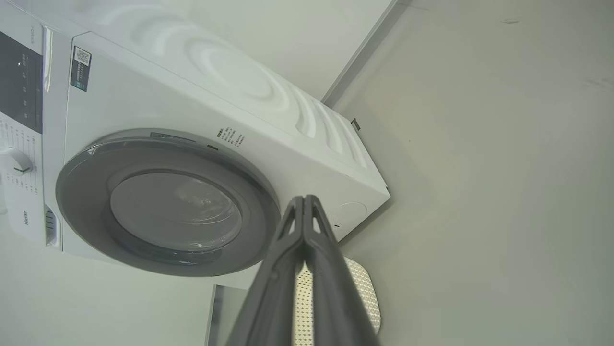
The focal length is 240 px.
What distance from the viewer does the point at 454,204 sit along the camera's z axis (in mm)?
498

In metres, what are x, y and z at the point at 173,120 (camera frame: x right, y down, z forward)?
(-0.227, -0.088, 0.408)

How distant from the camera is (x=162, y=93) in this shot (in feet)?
1.239

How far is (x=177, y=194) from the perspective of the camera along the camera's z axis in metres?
0.564

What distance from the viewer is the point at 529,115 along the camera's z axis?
44.0cm

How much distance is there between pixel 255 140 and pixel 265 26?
65.3 centimetres

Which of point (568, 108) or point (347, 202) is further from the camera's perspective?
point (347, 202)

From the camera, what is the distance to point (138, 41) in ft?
1.330

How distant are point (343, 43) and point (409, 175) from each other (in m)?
0.638

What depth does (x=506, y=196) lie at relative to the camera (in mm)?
423

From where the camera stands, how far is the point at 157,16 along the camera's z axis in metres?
0.526

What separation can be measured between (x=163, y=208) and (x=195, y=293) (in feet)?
3.583

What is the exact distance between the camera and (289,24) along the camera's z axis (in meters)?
0.896

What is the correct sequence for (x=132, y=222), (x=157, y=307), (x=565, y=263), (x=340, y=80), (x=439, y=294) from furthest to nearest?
(x=157, y=307)
(x=340, y=80)
(x=132, y=222)
(x=439, y=294)
(x=565, y=263)

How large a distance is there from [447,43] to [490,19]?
0.380 ft

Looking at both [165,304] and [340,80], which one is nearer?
[340,80]

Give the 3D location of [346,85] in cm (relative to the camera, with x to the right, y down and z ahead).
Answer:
(18.9, -40.0, 111.1)

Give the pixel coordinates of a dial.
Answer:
(17, 162)
